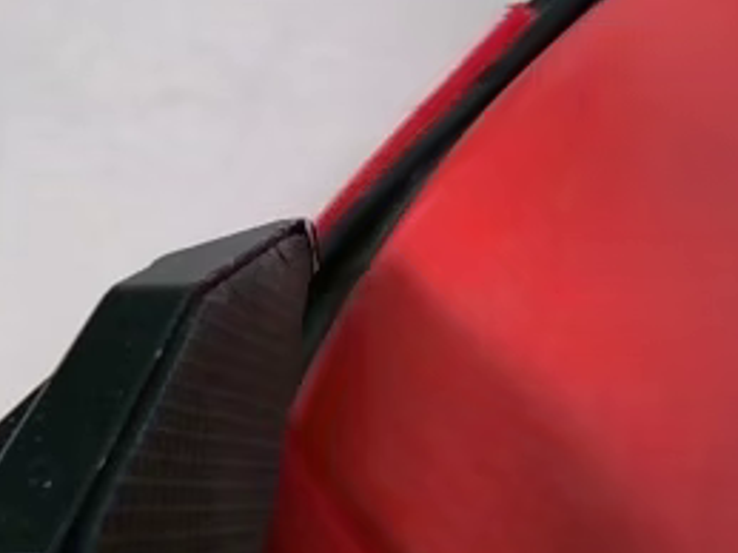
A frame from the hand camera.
What's the depth of the point at (730,223) in this frame?

0.10 m.

Looking at this photo, what's the depth of the point at (531,309)?

0.10 m.

Give me the depth of the point at (668,12).

0.11 m.

How big is the depth gap between the point at (312,7) and the point at (656,437)?

0.08 m.

Work out how far the point at (357,286) is from the camera's viewpoint.

0.11 m.

camera to the point at (545,203) distance pls

0.11 m.

